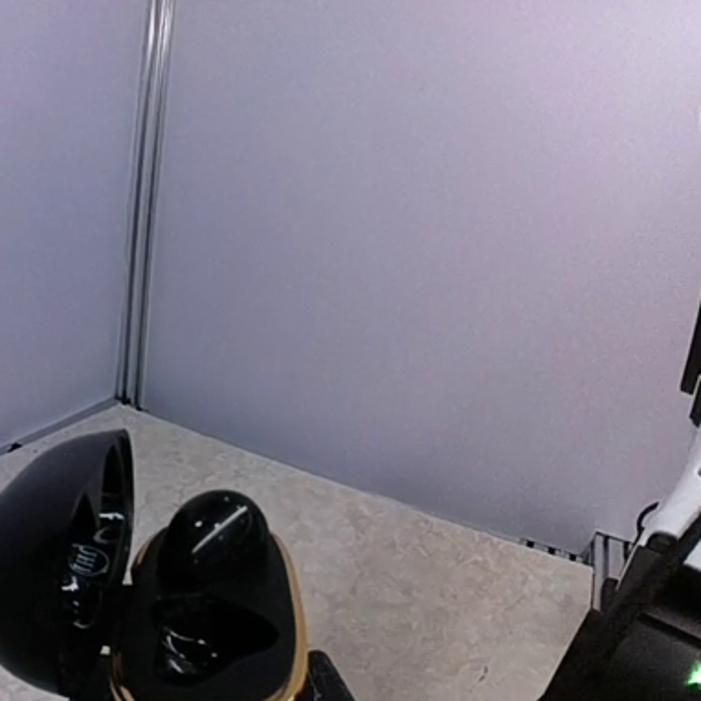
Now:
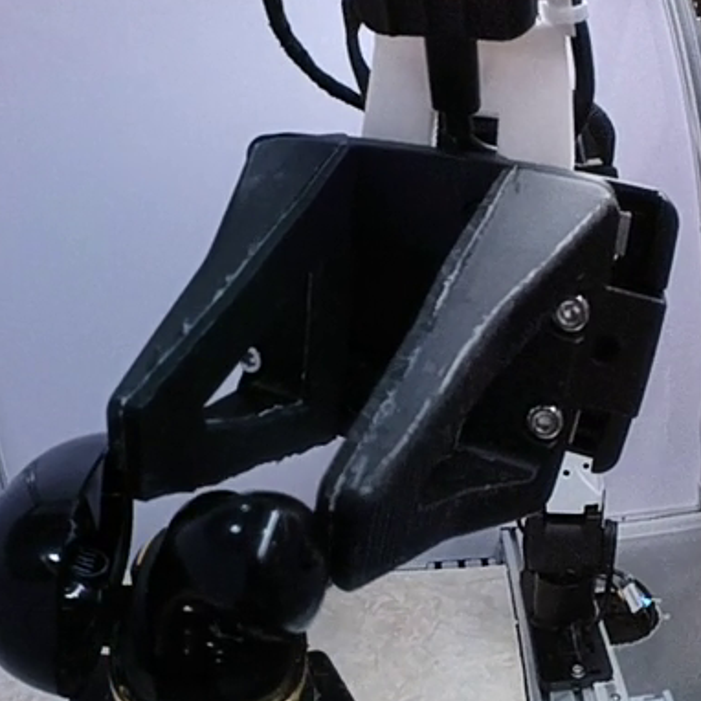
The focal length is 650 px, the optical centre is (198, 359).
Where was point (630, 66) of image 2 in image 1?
out of view
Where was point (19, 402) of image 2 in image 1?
[184, 258]
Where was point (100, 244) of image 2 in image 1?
[314, 131]
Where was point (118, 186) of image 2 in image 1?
[349, 81]
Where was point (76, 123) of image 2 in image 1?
[323, 10]
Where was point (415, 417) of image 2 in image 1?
moved
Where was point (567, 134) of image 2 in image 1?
moved
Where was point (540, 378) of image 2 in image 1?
moved
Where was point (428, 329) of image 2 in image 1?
moved
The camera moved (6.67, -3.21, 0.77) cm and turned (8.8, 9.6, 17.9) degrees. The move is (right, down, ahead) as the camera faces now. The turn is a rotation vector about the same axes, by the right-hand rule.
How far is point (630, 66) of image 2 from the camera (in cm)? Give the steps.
Match in image 1: out of view, so can't triangulate
Estimated depth ≈ 58.7 cm
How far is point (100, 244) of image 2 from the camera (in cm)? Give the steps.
Match in image 1: (314, 131)
Lens distortion: too large to triangulate
Estimated depth ≈ 84.4 cm
